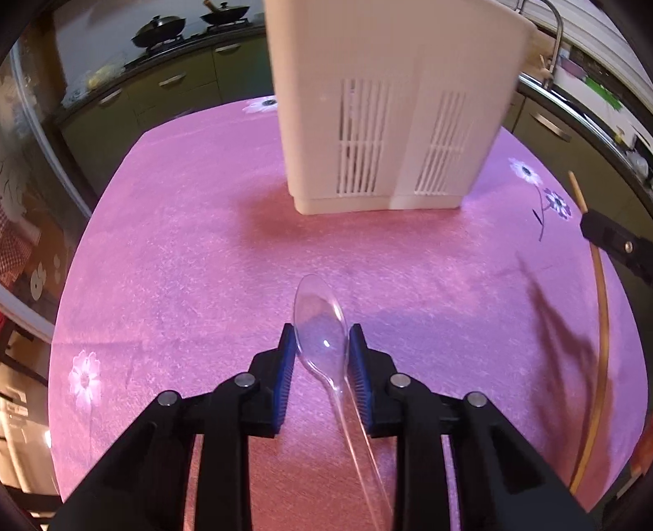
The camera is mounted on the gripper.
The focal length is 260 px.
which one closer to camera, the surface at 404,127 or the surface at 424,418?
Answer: surface at 424,418
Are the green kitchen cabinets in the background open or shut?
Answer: The green cabinets are shut.
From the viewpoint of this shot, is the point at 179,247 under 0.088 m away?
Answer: No.
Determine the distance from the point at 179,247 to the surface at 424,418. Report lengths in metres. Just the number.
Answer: 0.176
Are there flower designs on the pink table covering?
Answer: Yes, there are.
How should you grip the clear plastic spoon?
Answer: Gently, so it doesn't crack.
